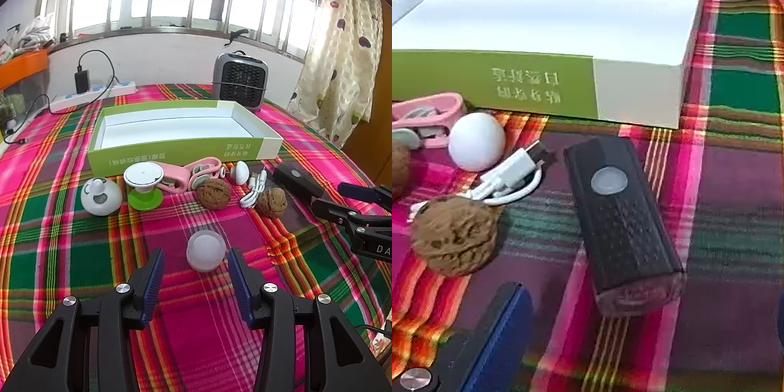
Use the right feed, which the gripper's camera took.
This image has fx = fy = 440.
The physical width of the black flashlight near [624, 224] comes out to 26 mm.
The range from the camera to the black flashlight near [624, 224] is 137 mm.
